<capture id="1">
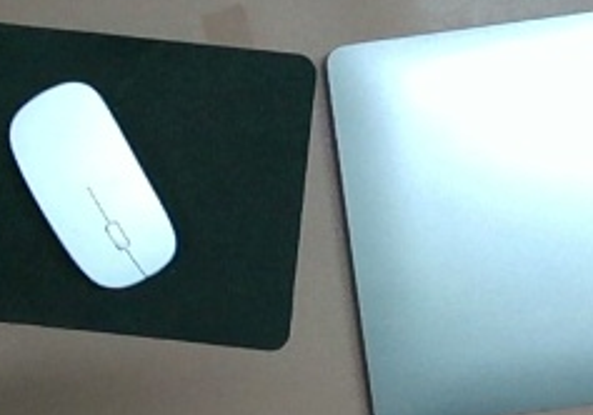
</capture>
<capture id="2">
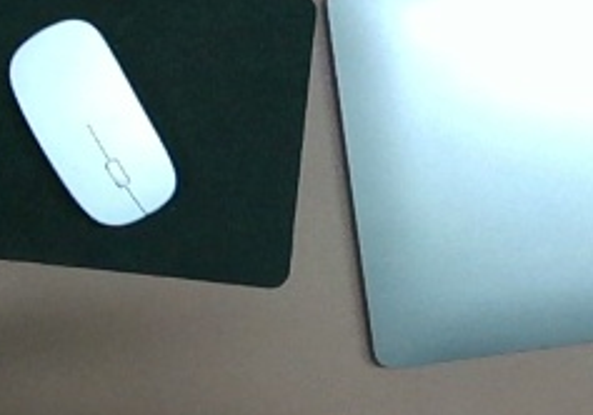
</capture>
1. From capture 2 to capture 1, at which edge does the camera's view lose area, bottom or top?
Bottom
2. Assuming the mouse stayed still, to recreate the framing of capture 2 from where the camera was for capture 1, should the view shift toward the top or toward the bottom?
Toward the bottom
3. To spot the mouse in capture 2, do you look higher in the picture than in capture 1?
Yes
